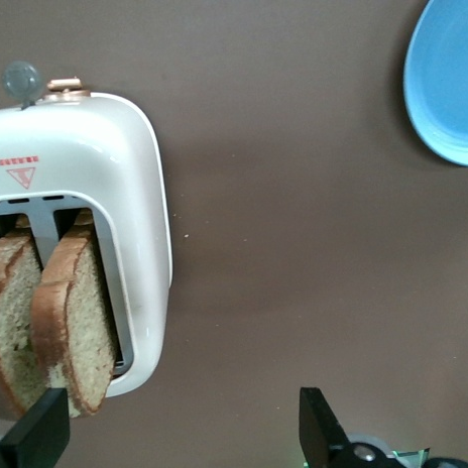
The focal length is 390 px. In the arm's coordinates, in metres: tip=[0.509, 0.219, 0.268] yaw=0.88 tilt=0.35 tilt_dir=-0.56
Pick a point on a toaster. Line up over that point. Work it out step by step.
Toaster: pixel (57, 155)
Spot straight below the gripper: (187, 195)
Offset right in the picture ≈ -0.073 m
Offset up in the picture ≈ 0.079 m
Picture right, in the arm's axes = (cos(yaw), sin(yaw)) = (cos(0.88), sin(0.88)) = (0.637, 0.771)
Picture up, in the arm's axes = (-sin(yaw), cos(yaw)) = (-0.771, 0.637)
Move = offset right × picture right + offset up × picture up = -0.073 × (0.637, 0.771) + 0.079 × (-0.771, 0.637) = (-0.107, -0.006) m
Goal = tip + move = (0.509, 0.219) + (-0.107, -0.006) = (0.402, 0.213) m
Length of the move = √((-0.107)² + (-0.006)²) = 0.107 m
Lined up before the move (within 0.02 m)? 0.107 ≥ 0.02, so no
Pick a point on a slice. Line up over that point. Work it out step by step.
Slice: pixel (73, 338)
Spot straight below the gripper: (187, 195)
Offset right in the picture ≈ -0.065 m
Offset up in the picture ≈ -0.014 m
Picture right, in the arm's axes = (cos(yaw), sin(yaw)) = (cos(0.88), sin(0.88)) = (0.637, 0.771)
Picture up, in the arm's axes = (-sin(yaw), cos(yaw)) = (-0.771, 0.637)
Move = offset right × picture right + offset up × picture up = -0.065 × (0.637, 0.771) + (-0.014) × (-0.771, 0.637) = (-0.031, -0.059) m
Goal = tip + move = (0.509, 0.219) + (-0.031, -0.059) = (0.478, 0.160) m
Length of the move = √((-0.031)² + (-0.059)²) = 0.067 m
Lined up before the move (within 0.02 m)? 0.067 ≥ 0.02, so no
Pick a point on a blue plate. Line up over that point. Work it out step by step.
Blue plate: pixel (467, 55)
Spot straight below the gripper: (187, 195)
Offset right in the picture ≈ 0.274 m
Offset up in the picture ≈ 0.129 m
Picture right, in the arm's axes = (cos(yaw), sin(yaw)) = (cos(0.88), sin(0.88)) = (0.637, 0.771)
Picture up, in the arm's axes = (-sin(yaw), cos(yaw)) = (-0.771, 0.637)
Move = offset right × picture right + offset up × picture up = 0.274 × (0.637, 0.771) + 0.129 × (-0.771, 0.637) = (0.075, 0.293) m
Goal = tip + move = (0.509, 0.219) + (0.075, 0.293) = (0.584, 0.512) m
Length of the move = √(0.075² + 0.293²) = 0.302 m
Lined up before the move (within 0.02 m)? 0.302 ≥ 0.02, so no
